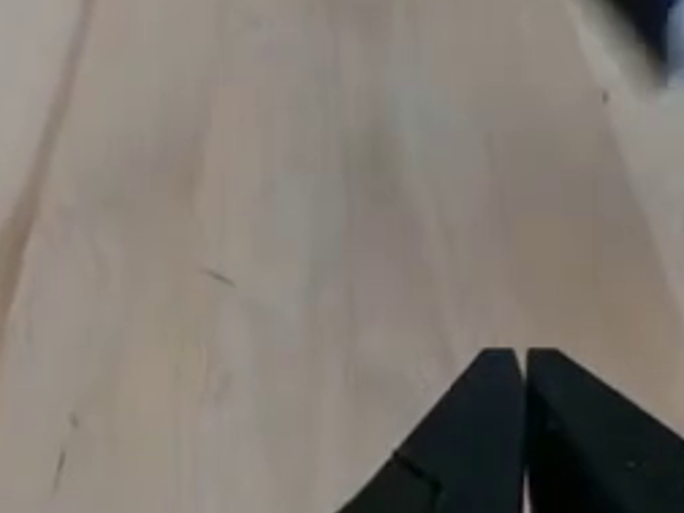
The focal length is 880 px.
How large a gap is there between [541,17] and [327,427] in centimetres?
20.4

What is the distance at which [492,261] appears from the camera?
258 mm

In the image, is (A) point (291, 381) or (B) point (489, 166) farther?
(B) point (489, 166)

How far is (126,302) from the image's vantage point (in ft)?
0.82

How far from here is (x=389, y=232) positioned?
268 mm

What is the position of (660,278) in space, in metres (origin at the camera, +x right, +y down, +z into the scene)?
(0.095, 0.006, 0.253)

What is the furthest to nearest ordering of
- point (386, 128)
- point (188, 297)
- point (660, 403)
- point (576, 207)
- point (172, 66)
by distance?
point (172, 66) > point (386, 128) > point (576, 207) > point (188, 297) > point (660, 403)

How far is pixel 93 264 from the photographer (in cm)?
26.0

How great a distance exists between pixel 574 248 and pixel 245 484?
0.12 m

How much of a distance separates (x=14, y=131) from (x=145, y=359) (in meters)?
0.11

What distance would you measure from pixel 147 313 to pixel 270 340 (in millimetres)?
35

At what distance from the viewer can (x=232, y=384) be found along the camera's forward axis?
231 millimetres

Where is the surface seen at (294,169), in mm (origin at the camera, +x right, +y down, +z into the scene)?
(-14, -28, 287)

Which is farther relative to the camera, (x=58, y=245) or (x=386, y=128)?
(x=386, y=128)

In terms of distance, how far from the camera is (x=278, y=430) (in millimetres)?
222

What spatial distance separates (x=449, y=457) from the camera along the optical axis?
75mm

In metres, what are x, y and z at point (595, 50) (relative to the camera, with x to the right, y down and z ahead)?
(0.099, -0.080, 0.331)

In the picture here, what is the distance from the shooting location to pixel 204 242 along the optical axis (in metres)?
0.27

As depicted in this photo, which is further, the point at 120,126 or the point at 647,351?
the point at 120,126

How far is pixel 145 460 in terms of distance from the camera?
217 millimetres

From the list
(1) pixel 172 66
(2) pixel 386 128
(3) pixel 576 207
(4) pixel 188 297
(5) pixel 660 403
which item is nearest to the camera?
(5) pixel 660 403

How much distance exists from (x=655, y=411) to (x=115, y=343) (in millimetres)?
143

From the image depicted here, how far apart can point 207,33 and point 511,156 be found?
0.419 ft
